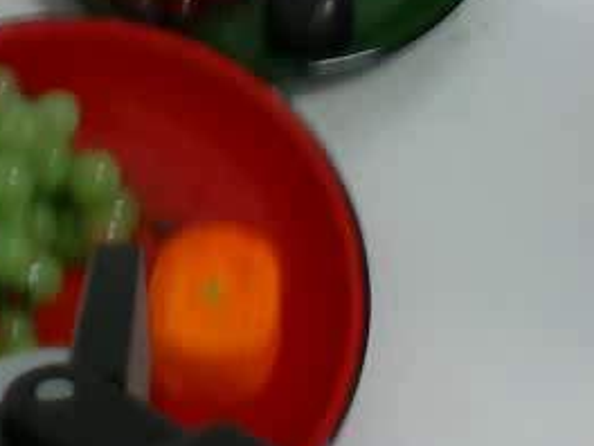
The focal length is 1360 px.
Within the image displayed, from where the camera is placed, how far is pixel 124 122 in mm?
579

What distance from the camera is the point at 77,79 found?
1.892 ft

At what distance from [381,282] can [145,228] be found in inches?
3.96

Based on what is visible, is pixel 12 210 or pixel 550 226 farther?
pixel 550 226

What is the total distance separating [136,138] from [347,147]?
93 millimetres

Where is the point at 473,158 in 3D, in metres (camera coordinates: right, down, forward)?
(0.077, -0.028, 0.601)

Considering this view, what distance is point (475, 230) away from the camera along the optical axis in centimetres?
58.5

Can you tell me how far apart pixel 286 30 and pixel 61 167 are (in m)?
0.121

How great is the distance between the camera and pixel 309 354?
0.533 metres

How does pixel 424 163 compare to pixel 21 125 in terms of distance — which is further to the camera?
pixel 424 163

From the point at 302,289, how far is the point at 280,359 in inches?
1.18

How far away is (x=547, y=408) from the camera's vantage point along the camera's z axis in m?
0.555

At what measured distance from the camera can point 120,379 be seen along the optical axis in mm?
141

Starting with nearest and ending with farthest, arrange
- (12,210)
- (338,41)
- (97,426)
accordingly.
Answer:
(97,426) → (12,210) → (338,41)

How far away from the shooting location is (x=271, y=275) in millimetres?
511

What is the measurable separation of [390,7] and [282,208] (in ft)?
0.420

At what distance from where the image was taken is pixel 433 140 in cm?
60.2

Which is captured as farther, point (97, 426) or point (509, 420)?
point (509, 420)

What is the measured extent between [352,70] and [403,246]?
88 millimetres

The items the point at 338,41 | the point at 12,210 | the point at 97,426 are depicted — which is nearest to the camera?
the point at 97,426

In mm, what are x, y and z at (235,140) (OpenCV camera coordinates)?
(-26, -34, 565)

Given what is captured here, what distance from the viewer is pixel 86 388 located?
5.32 inches

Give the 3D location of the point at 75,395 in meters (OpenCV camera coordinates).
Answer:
(-0.022, 0.017, 0.135)
